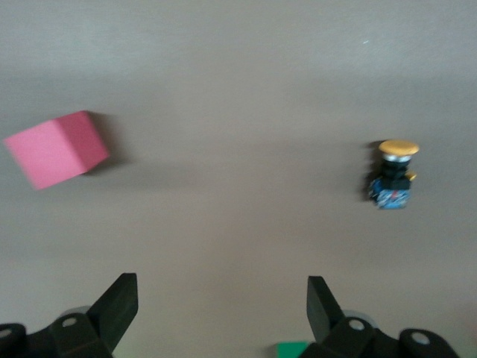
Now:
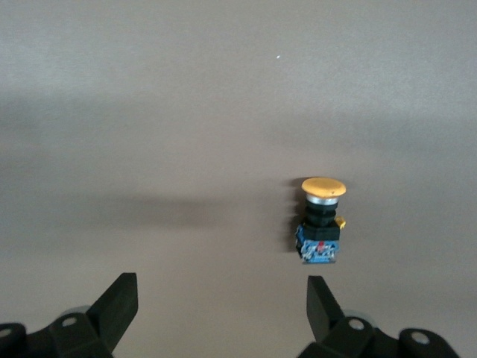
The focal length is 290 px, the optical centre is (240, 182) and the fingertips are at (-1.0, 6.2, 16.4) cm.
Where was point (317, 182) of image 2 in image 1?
[393, 144]
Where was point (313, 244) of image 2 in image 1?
[388, 193]
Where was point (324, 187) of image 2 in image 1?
[399, 147]
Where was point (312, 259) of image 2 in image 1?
[386, 206]
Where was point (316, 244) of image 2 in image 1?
[391, 193]
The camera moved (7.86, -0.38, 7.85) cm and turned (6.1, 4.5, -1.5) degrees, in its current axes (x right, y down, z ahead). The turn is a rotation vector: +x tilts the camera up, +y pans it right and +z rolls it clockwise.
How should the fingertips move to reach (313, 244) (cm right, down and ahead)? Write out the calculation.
In image 1: (388, 193)
Lens distortion: small
With the camera's turn undone = (388, 193) rotated by (-6.1, -4.5, 1.5) degrees = (361, 227)
Shift in x = 361 - 313 = 48 px
Pixels from centre = 361 - 240 = 121 px
Depth = (focal length · move right - pixels from centre · move ahead) / shift = (290 · 7.86 - 121 · 7.85) / 48 = (2279.4 - 949.85) / 48 = 1329.55 / 48 = 27.7 cm
Right of the camera = (x - centre x) · depth / focal length = (313 - 240) · 27.7 / 290 = 7.0 cm
Down from the camera = (y - centre y) · depth / focal length = (244 - 182) · 27.7 / 290 = 5.9 cm
From the fingertips = (right, down, depth) - fingertips = (7.0, 5.9, 27.7) - (-1.0, 6.2, 16.4) = (8.0, -0.3, 11.3) cm
If I closed now, would that point be between the fingertips? no
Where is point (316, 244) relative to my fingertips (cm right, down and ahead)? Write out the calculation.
In image 1: (391, 193)
Lens distortion: small
With the camera's turn undone = (391, 193) rotated by (-6.1, -4.5, 1.5) degrees = (364, 227)
Shift in x = 364 - 316 = 48 px
Pixels from centre = 364 - 240 = 124 px
Depth = (focal length · move right - pixels from centre · move ahead) / shift = (290 · 7.86 - 124 · 7.85) / 48 = (2279.4 - 973.4) / 48 = 1306 / 48 = 27.2 cm
Right of the camera = (x - centre x) · depth / focal length = (316 - 240) · 27.2 / 290 = 7.1 cm
Down from the camera = (y - centre y) · depth / focal length = (244 - 182) · 27.2 / 290 = 5.8 cm
From the fingertips = (right, down, depth) - fingertips = (7.1, 5.8, 27.2) - (-1.0, 6.2, 16.4) = (8.1, -0.4, 10.8) cm
If I closed now, would that point be between the fingertips? no
